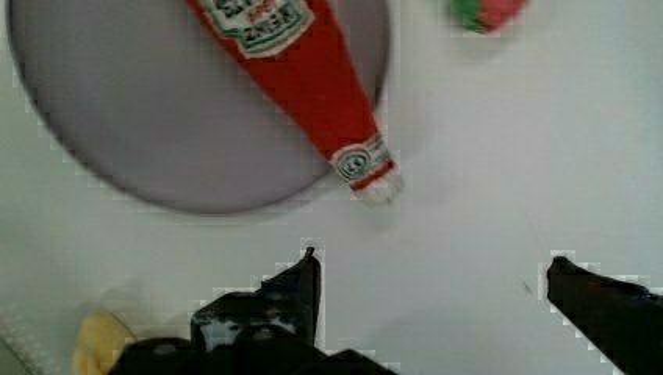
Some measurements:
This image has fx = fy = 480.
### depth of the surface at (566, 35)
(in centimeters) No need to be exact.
34 centimeters, roughly.

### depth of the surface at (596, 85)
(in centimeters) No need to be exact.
34 centimeters, roughly.

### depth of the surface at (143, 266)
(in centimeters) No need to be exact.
32 centimeters, roughly.

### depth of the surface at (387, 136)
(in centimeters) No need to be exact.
33 centimeters, roughly.

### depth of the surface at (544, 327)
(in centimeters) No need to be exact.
31 centimeters, roughly.

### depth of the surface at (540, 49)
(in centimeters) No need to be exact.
34 centimeters, roughly.

